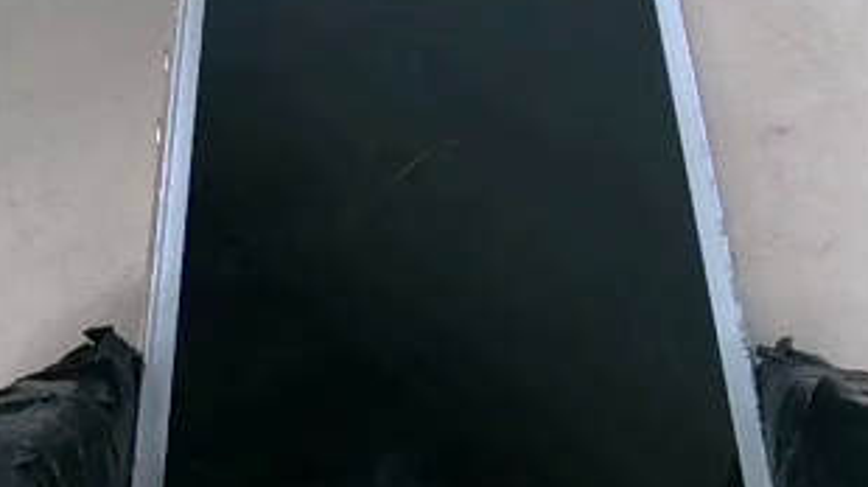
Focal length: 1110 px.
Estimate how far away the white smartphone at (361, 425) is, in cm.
9.8
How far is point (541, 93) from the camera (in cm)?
11.8
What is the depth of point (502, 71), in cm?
11.9
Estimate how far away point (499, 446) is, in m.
0.095
